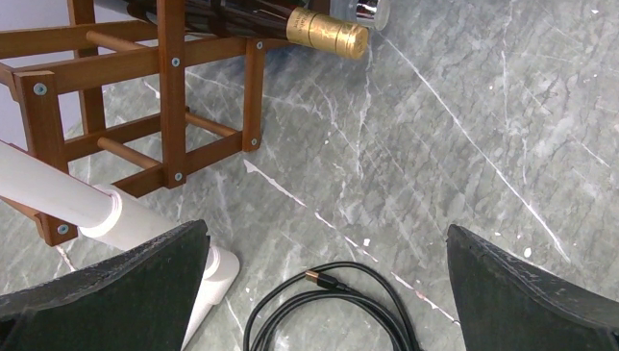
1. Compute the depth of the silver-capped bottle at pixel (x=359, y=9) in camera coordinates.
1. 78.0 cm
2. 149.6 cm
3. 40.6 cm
3
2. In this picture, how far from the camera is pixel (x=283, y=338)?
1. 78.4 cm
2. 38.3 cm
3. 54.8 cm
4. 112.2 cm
2
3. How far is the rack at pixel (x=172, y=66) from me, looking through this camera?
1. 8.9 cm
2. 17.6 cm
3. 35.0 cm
3
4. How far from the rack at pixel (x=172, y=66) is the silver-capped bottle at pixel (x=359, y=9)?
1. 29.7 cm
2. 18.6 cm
2
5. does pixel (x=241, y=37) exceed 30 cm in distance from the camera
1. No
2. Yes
2
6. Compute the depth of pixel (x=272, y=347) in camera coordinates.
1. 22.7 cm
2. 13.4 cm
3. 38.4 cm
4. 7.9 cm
3
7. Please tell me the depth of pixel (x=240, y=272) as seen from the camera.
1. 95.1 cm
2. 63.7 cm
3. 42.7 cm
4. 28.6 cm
3
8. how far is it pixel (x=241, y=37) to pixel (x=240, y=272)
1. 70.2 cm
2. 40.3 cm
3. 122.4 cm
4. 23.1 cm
4
